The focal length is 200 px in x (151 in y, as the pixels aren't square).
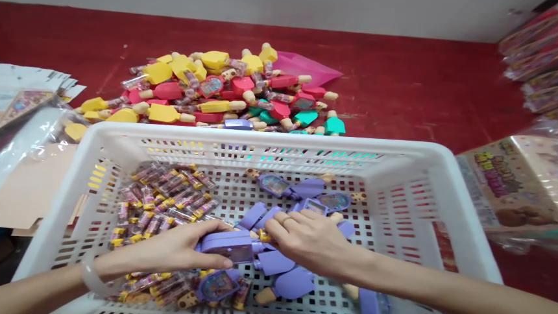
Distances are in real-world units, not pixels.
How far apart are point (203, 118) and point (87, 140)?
0.291m

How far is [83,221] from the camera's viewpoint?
252 millimetres

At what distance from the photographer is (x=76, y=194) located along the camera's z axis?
0.803 ft

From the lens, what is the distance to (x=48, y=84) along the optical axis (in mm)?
482

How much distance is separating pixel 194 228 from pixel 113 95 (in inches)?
26.08

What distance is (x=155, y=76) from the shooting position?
48.7 cm

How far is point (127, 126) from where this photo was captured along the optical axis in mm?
309

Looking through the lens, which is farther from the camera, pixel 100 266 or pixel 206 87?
pixel 206 87

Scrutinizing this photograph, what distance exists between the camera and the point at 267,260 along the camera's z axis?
384 mm

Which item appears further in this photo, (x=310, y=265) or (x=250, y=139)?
(x=250, y=139)

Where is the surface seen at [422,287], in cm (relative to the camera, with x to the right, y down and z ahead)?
(14.0, 17.7, 23.5)

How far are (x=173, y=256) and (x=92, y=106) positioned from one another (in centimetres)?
58.5

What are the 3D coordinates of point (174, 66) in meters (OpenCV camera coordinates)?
(-0.248, -0.286, 0.473)

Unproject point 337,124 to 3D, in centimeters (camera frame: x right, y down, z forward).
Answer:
(15.4, -12.1, 67.6)

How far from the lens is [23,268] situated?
166 mm

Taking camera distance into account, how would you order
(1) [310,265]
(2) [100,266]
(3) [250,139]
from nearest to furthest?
(2) [100,266] → (1) [310,265] → (3) [250,139]

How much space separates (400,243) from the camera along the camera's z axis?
442 mm

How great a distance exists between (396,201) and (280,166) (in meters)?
0.243

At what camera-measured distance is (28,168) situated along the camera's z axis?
1.149 feet

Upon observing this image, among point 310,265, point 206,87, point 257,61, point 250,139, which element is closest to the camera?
point 310,265

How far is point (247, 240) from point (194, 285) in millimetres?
236

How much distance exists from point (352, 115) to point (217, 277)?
27.60 inches

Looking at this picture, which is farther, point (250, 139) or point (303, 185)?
point (303, 185)
